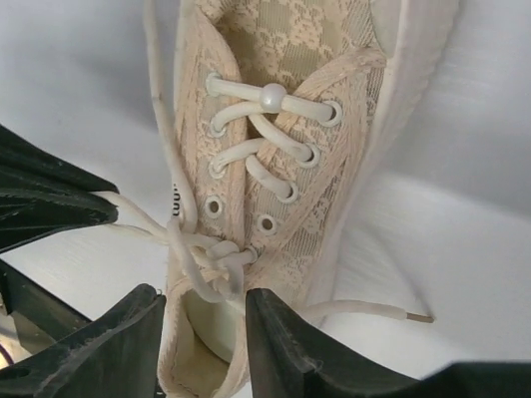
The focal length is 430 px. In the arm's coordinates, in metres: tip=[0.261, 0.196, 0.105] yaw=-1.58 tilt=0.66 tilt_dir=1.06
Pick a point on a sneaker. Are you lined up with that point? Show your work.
Sneaker: pixel (276, 149)
Spot straight below the gripper: (247, 248)
Error right in the image ~ 0.004 m
Error up in the image ~ 0.039 m
Image right, in the arm's axes = (cos(yaw), sin(yaw)) = (cos(-1.58), sin(-1.58)) = (-0.009, -1.000)
Image up, in the arm's axes = (-sin(yaw), cos(yaw)) = (1.000, -0.009)
Move = error right * image right + error up * image up = 0.004 * (-0.009, -1.000) + 0.039 * (1.000, -0.009) = (0.039, -0.004) m
New position = tip + move = (0.261, 0.196) + (0.039, -0.004) = (0.300, 0.192) m
Length of the move = sqrt(0.039**2 + (-0.004)**2) = 0.039 m
Lined up (within 0.02 m)? 0.039 >= 0.02, so no
